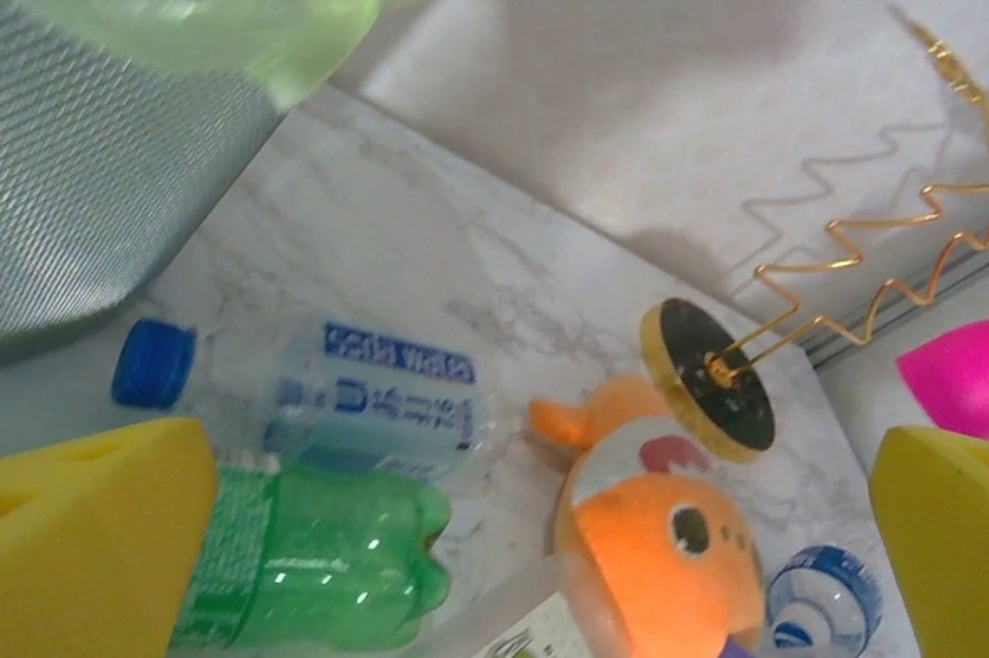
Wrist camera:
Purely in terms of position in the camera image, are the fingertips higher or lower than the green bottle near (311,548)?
higher

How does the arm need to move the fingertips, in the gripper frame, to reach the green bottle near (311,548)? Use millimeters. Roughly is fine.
left 75, then down 115, then forward 67

